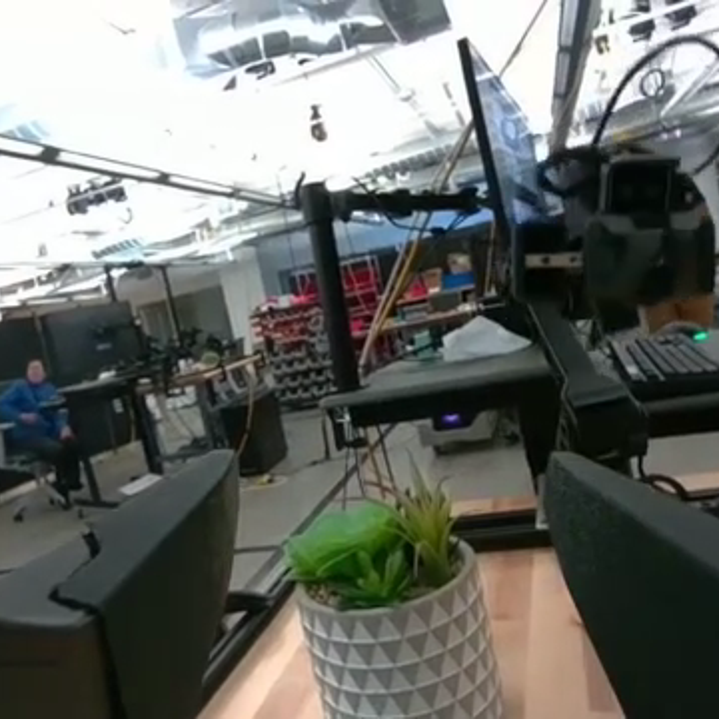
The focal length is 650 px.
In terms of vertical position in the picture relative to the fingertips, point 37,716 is further down.
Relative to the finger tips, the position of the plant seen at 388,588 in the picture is lower.
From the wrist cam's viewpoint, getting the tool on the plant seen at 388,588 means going down.
